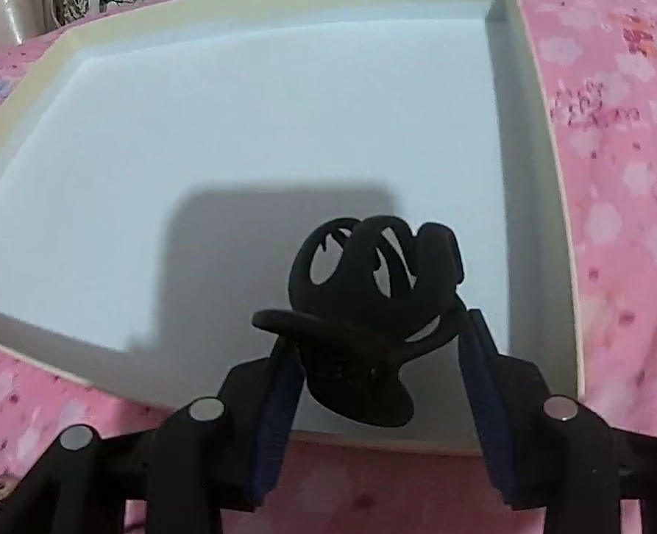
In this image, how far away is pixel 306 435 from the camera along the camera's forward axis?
13.3cm

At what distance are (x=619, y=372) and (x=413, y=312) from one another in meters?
0.07

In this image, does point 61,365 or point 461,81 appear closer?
point 61,365

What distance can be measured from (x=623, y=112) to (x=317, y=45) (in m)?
0.17

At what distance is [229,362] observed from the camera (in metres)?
0.15

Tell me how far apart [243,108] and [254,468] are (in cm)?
19.6

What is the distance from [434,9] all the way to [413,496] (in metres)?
0.24

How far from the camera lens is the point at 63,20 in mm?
559

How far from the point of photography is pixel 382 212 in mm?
174

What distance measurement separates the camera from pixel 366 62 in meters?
0.23

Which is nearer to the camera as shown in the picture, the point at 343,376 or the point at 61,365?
the point at 343,376

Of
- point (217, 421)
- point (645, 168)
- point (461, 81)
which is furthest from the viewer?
point (461, 81)

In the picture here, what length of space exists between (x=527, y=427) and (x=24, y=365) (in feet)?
0.66

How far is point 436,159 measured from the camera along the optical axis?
0.18 metres

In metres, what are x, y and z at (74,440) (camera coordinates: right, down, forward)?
(-0.049, 0.034, 0.072)

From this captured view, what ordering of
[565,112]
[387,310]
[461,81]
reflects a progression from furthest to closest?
[461,81] → [565,112] → [387,310]

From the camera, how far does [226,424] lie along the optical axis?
8.0 cm

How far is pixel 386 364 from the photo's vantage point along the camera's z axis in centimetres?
10.9

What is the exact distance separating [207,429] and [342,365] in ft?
0.14

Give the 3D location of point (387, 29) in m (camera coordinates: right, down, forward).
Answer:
(0.032, -0.138, 0.237)

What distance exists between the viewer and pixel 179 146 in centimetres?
22.1

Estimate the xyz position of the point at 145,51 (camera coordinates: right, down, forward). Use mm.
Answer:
(-139, -151, 287)

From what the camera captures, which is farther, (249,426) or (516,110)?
(516,110)
